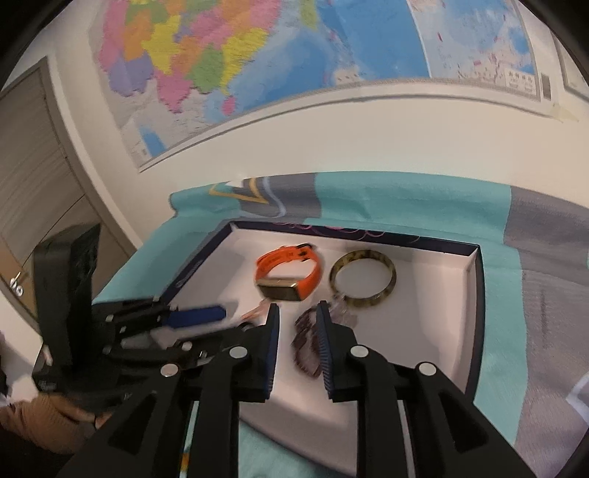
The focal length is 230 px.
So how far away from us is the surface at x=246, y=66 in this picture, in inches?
8.6 inches.
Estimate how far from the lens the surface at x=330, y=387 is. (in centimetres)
6.6 centimetres.
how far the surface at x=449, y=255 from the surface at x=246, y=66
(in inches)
13.0 inches.
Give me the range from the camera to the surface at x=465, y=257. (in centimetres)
15.8 centimetres.
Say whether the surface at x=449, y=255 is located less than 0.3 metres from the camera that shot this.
Yes.
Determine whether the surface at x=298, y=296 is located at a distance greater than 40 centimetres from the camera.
No.
